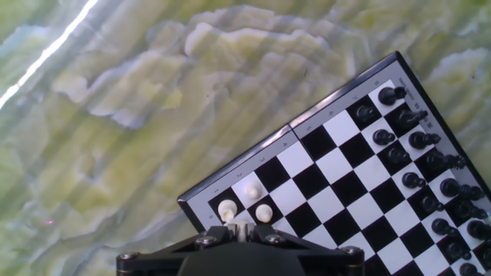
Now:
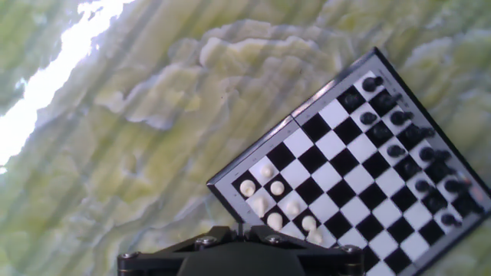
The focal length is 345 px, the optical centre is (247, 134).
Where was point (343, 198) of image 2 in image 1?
[343, 233]
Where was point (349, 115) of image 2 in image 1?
[360, 131]
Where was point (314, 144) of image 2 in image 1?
[314, 163]
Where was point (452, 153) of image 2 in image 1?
[481, 190]
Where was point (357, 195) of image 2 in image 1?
[361, 230]
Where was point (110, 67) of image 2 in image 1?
[75, 47]
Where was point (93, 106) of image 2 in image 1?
[50, 92]
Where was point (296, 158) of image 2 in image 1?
[291, 178]
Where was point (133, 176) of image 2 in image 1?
[89, 181]
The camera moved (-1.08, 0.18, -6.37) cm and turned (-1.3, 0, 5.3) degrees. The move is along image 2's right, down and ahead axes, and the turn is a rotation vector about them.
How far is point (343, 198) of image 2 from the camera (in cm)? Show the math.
Same point in image 1: (343, 233)
Lens distortion: small
With the camera's turn undone = (343, 233) rotated by (1.3, 0, -5.3) degrees = (351, 215)
Shift in y = 215 - 198 = 17 px
Pixels from centre = 215 - 134 = 81 px
Depth = (focal length · move down - pixels from centre · move ahead) / shift = (345 · 0.18 - 81 · (-6.37)) / 17 = (62.1 - (-515.97)) / 17 = 578.07 / 17 = 34.0 cm
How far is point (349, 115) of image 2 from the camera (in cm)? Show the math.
Same point in image 1: (360, 131)
Lens distortion: small
With the camera's turn undone = (360, 131) rotated by (1.3, 0, -5.3) degrees = (359, 113)
Shift in x = 359 - 349 = 10 px
Pixels from centre = 359 - 247 = 112 px
Depth = (focal length · move right - pixels from centre · move ahead) / shift = (345 · (-1.08) - 112 · (-6.37)) / 10 = (-372.6 - (-713.44)) / 10 = 340.84 / 10 = 34.1 cm
